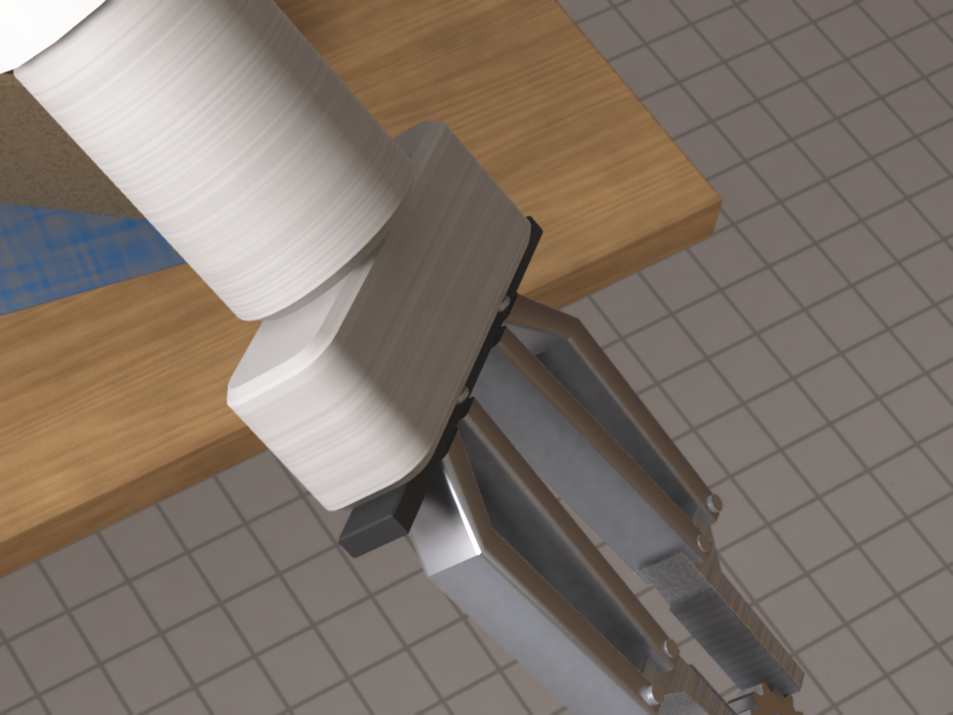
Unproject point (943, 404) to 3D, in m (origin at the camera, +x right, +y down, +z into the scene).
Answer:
(0.397, 0.040, 2.085)

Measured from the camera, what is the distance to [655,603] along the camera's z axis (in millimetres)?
1949

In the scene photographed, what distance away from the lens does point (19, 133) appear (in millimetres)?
962

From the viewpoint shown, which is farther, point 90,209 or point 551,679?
point 90,209

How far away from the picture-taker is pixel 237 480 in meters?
1.975

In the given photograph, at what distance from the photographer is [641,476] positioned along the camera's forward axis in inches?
23.10

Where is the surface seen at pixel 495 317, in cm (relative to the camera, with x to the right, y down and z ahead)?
(0.4, -0.9, 56.9)

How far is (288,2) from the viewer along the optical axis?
1.077 m

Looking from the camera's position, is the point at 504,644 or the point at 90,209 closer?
the point at 504,644

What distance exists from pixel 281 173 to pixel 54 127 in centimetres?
46.4

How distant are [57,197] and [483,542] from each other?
0.504 m

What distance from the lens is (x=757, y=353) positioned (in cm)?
209.6

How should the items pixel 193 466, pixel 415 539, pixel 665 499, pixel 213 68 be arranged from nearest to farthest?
pixel 213 68
pixel 415 539
pixel 665 499
pixel 193 466

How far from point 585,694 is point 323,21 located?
571 mm

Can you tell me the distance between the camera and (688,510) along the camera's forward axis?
606 mm

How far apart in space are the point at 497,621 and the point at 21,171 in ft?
1.618

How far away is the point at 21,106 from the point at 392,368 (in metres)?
0.468

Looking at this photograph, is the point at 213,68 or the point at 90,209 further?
the point at 90,209

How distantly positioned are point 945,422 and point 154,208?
1.624 meters

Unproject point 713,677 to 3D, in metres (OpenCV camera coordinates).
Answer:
(0.185, 0.250, 1.917)

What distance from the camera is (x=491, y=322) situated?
557mm

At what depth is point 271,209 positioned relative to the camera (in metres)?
0.515

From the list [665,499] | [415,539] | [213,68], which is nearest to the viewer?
[213,68]
